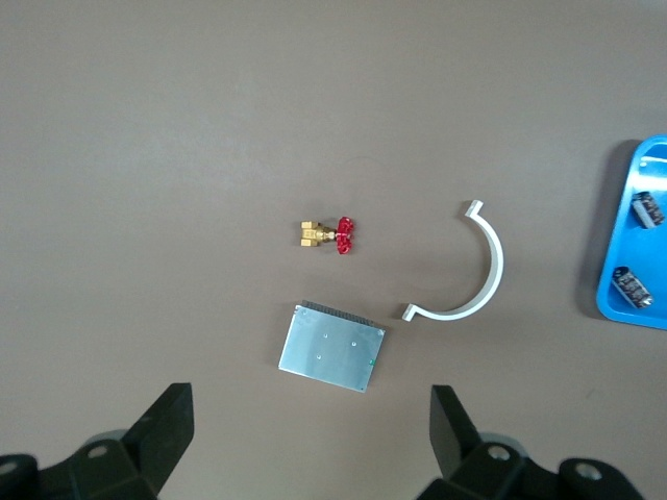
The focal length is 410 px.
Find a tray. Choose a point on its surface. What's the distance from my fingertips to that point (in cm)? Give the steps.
Where the fingertips would meet: pixel (311, 407), depth: about 16.4 cm
Tray: pixel (638, 247), depth: about 59.0 cm
Ahead = object depth - fingertip depth = 59.0 - 16.4 = 42.6 cm
Right of the fingertips: about 45.5 cm
Down from the fingertips: about -7.3 cm
Distance = sqrt(ahead^2 + right^2 + down^2) = sqrt(42.6^2 + 45.5^2 + (-7.3)^2) = 62.8 cm
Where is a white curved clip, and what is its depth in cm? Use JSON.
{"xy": [485, 294], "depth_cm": 57.8}
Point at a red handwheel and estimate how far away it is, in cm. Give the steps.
Pixel: (346, 226)
Edge pixels: (342, 253), (346, 217)
Apparent span = sqrt((346 - 342)^2 + (253 - 217)^2) = 36 px
True span: about 5.0 cm
Depth = focal length * true span / apparent span = 410 * 5.0 / 36 = 56.9 cm
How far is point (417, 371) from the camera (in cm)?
61.5
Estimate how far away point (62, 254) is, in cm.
59.1
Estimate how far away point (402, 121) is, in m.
0.57
